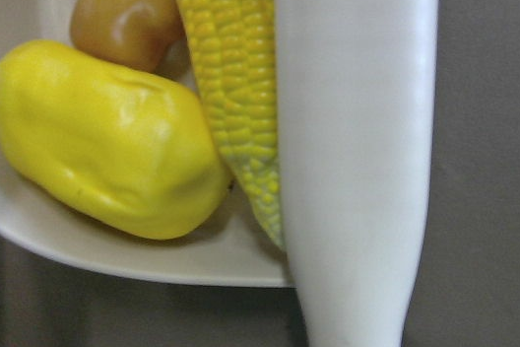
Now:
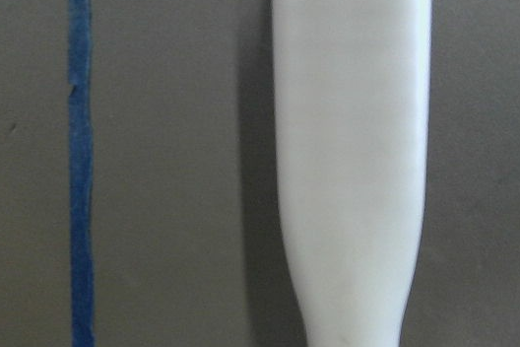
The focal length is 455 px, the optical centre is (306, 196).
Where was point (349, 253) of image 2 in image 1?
moved
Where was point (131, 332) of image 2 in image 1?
[447, 231]
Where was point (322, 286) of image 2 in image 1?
moved
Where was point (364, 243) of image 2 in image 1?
moved
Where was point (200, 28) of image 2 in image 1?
out of view
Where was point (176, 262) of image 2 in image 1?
[506, 156]
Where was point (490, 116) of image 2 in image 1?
out of view
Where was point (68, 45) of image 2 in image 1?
out of view
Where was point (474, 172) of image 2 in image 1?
out of view
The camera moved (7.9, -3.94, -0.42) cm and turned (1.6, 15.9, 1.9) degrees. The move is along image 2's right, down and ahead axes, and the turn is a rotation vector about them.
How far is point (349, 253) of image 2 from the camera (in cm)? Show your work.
Match in image 1: it moved, so can't triangulate
Estimated depth ≈ 11.5 cm
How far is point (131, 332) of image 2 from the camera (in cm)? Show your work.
Match in image 1: (447, 231)
Lens distortion: small
Without the rotation = (447, 231) rotated by (-1.6, -15.9, -1.9) degrees = (318, 240)
Disparity in x = 318 − 131 = 187 px
Pixels from centre = 318 − 306 = 12 px
Depth = (focal length × move right − pixels from centre × move ahead) ÷ disparity = (455 × 7.9 − 12 × (-0.42)) ÷ 187 = (3594.5 − (-5.04)) ÷ 187 = 3599.54 ÷ 187 = 19.2 cm
